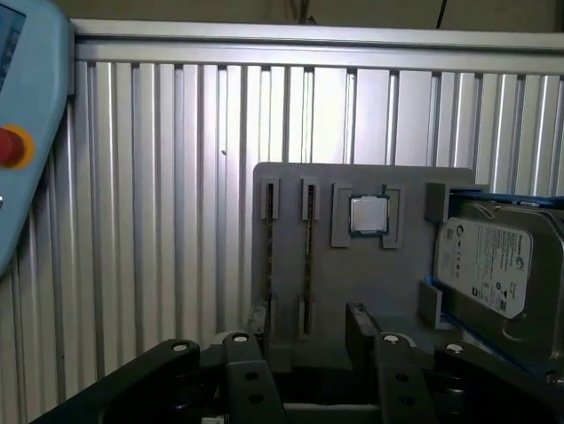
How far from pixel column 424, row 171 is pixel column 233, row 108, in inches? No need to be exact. 7 inches
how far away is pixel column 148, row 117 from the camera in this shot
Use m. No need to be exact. 0.32 meters
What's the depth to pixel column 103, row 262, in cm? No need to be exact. 34 centimeters
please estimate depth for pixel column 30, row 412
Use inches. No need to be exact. 14 inches
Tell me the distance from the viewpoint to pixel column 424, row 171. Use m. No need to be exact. 0.32 meters
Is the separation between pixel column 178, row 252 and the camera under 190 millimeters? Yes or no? No
